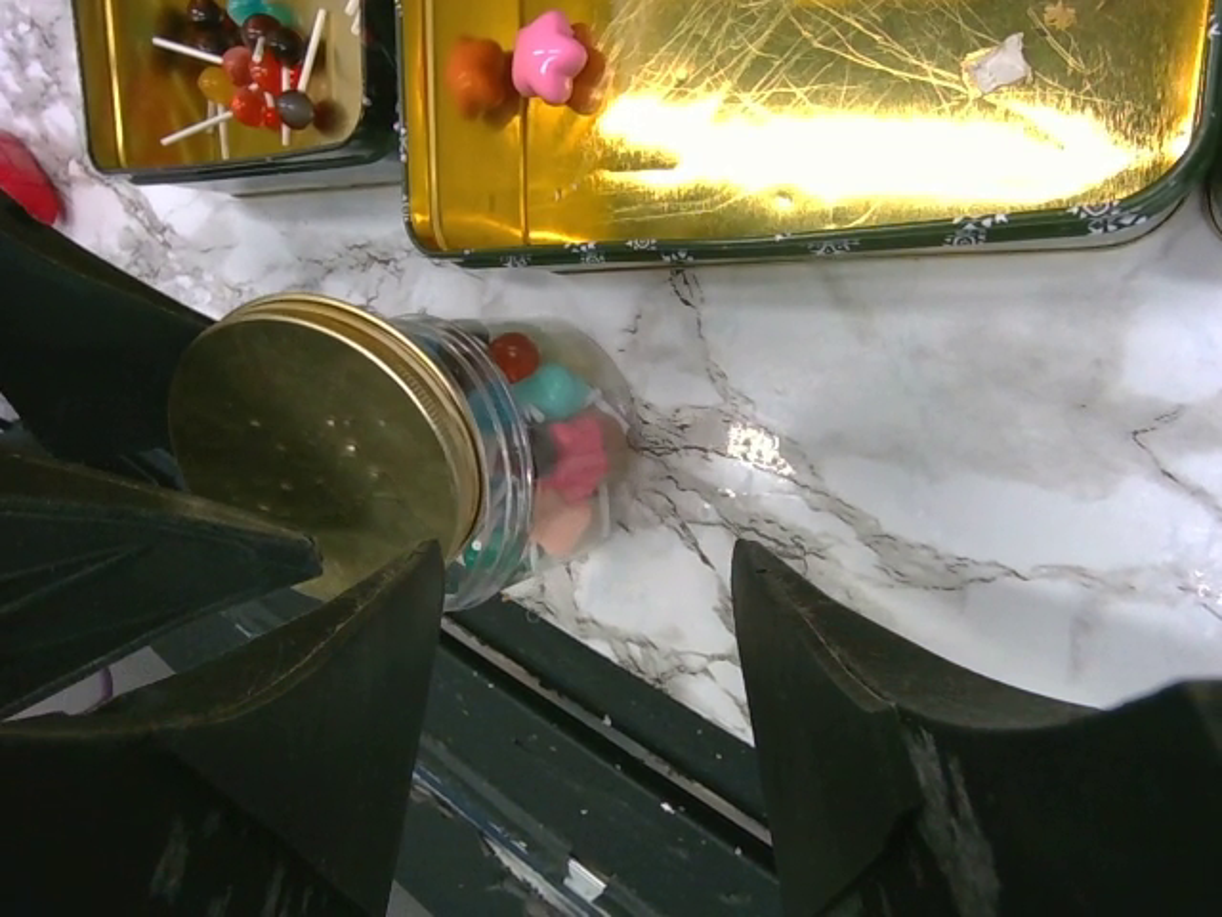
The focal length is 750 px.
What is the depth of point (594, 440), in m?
0.213
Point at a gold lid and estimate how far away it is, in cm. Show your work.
Pixel: (316, 421)
Endpoints: (205, 332), (457, 551)
Size in pixels = sqrt((457 - 205)**2 + (551 - 332)**2) = 334 px
Physical size ~ 7.9 cm
Depth = focal length * physical size / size in pixels = 750 * 7.9 / 334 = 17.7 cm
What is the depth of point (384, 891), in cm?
10.7
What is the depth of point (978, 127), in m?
0.162
